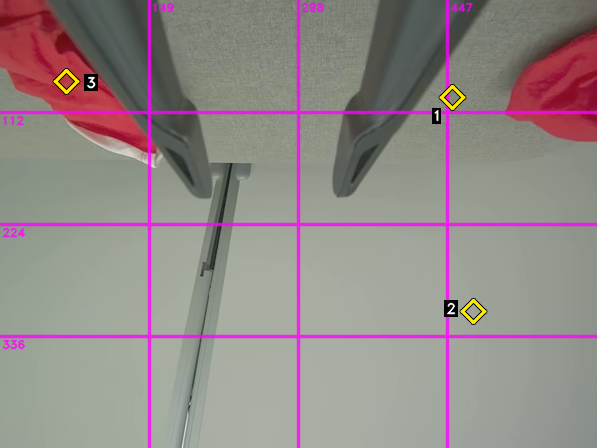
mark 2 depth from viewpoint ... 65.7 cm
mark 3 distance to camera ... 22.6 cm
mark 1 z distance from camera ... 31.0 cm
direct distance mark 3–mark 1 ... 35.5 cm
